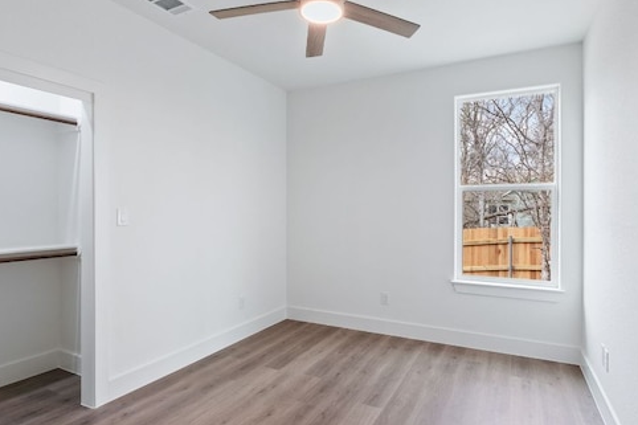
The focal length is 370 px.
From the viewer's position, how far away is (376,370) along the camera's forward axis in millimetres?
3070

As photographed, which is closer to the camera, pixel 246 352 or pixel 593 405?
pixel 593 405

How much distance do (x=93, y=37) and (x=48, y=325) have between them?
7.62 ft

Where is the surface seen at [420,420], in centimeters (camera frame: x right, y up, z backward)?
(65, -132, -233)

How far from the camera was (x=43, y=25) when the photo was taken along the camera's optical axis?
2376 millimetres

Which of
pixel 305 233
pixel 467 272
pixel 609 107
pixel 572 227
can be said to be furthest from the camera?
pixel 305 233

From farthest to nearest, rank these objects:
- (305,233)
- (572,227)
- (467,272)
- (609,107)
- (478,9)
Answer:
(305,233) → (467,272) → (572,227) → (478,9) → (609,107)

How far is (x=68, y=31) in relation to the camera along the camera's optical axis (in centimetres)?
249

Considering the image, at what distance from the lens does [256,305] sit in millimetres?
4091

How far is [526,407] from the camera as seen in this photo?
2.42 meters

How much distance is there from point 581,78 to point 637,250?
6.56ft

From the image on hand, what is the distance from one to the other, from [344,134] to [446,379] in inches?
104

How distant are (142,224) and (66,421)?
133 centimetres

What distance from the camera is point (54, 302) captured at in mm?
3340

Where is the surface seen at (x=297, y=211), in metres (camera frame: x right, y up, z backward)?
(-0.24, 0.01, -4.52)

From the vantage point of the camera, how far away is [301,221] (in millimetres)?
4484

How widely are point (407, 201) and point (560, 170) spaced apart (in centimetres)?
141

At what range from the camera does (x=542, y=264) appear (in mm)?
3293

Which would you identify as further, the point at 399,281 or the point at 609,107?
the point at 399,281

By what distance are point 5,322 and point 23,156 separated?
127 cm

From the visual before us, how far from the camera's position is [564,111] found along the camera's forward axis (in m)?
3.07

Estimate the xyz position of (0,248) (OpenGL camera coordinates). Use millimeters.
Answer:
(-2377, -270, -3023)

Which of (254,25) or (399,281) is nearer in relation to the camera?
(254,25)
